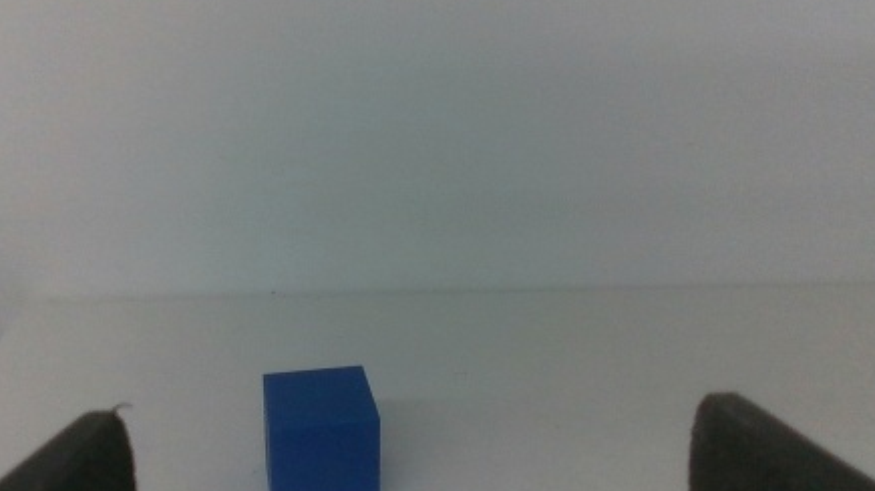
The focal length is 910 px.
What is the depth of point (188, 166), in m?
0.613
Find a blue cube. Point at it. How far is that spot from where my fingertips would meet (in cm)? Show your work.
Where the fingertips would meet: at (411, 473), depth ≈ 11.9 cm
Blue cube: at (322, 409), depth ≈ 41.6 cm
Forward = object depth - fingertip depth = 41.6 - 11.9 = 29.7 cm
Right of the fingertips ≈ -3.1 cm
Down from the fingertips ≈ 4.8 cm
Straight-line distance = sqrt(forward^2 + right^2 + down^2) = sqrt(29.7^2 + (-3.1)^2 + 4.8^2) = 30.2 cm
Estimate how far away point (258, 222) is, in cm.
63.2
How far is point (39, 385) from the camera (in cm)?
53.7
